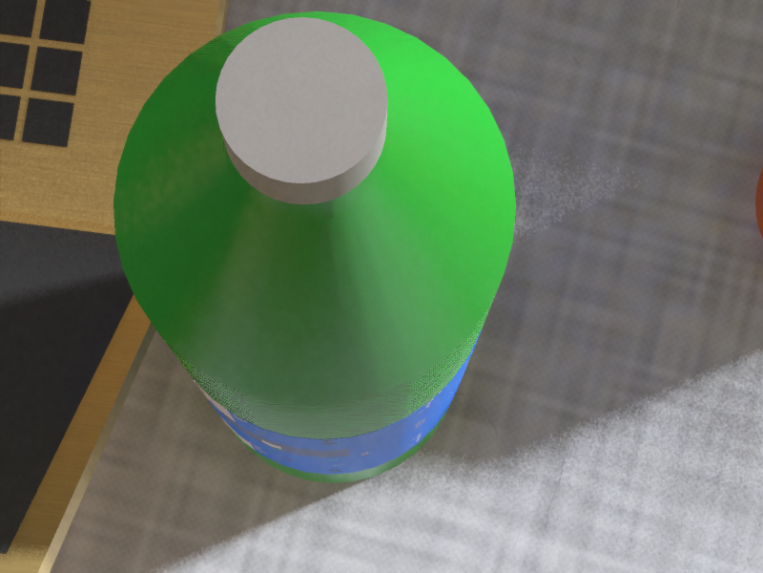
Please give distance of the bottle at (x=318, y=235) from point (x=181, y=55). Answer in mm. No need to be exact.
302
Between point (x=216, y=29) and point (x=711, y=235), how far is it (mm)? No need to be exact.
191
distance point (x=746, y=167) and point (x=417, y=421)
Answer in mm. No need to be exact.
202
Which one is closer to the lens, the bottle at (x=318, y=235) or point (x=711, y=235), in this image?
bottle at (x=318, y=235)
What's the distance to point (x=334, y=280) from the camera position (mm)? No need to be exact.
339
